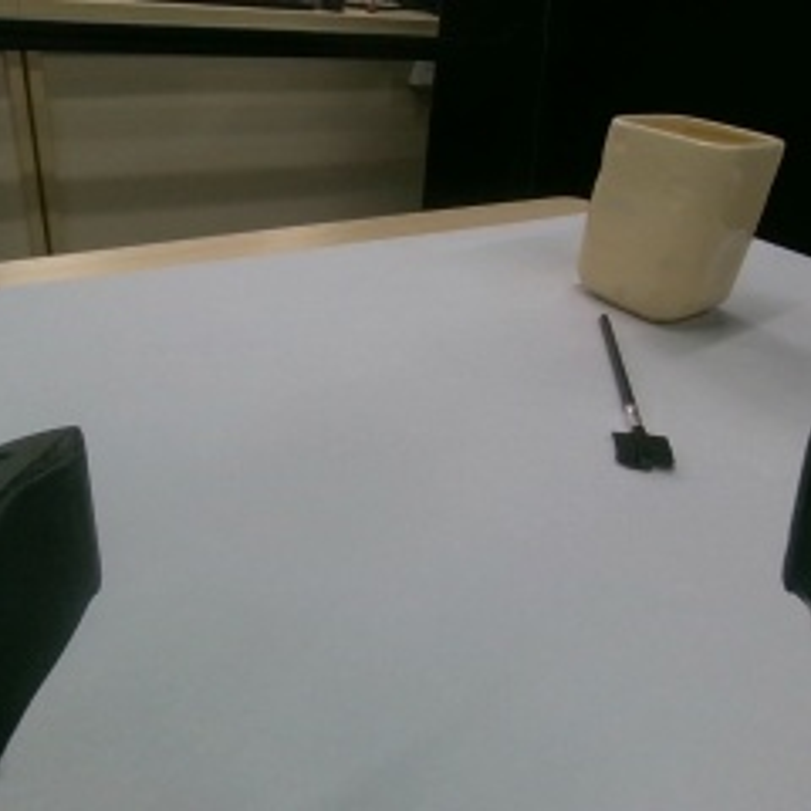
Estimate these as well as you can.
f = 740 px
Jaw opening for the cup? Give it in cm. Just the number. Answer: 9.8
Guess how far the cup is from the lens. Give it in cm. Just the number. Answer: 42.0
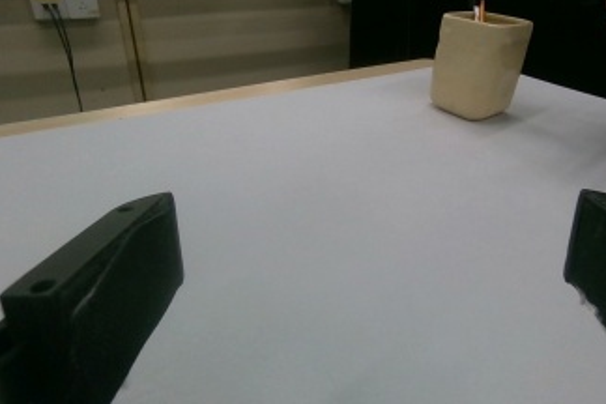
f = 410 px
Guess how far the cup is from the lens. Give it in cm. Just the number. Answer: 44.3
